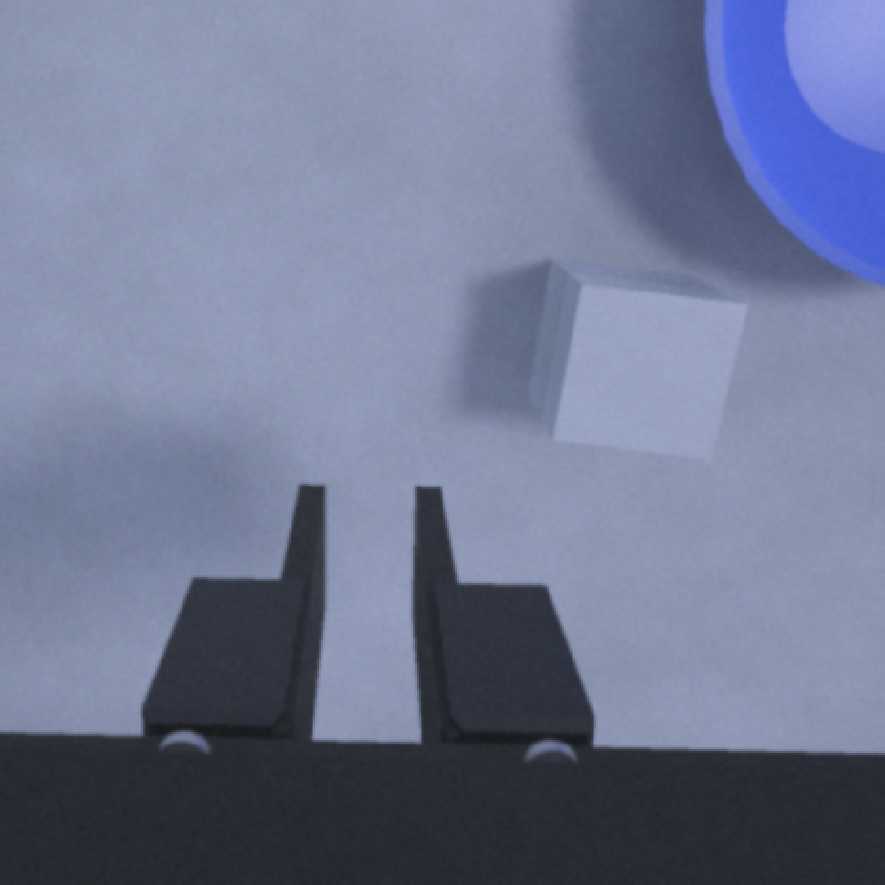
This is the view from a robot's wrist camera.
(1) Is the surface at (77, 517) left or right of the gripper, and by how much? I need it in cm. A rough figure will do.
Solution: Left: 8 centimeters.
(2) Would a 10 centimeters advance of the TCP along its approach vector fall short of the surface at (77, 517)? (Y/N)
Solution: N.
